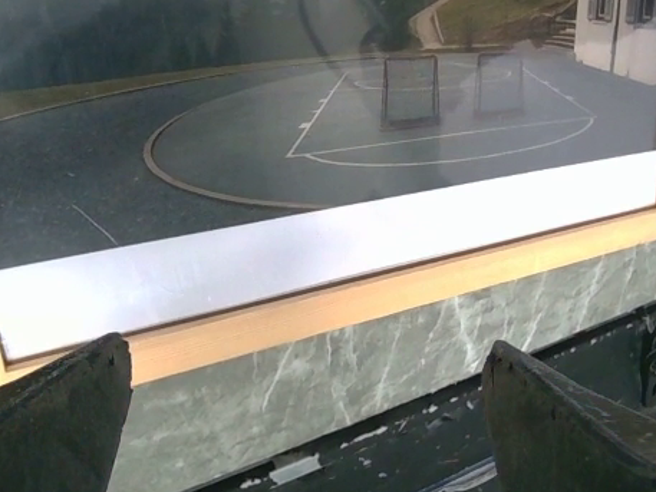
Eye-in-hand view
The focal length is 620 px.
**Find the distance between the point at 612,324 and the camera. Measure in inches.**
17.9 inches

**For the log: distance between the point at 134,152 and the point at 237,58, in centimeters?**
6.0 centimeters

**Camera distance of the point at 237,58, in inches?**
10.6 inches

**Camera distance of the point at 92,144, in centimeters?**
25.0 centimeters

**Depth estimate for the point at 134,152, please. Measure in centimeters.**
25.9 centimeters

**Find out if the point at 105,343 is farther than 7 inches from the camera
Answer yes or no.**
no

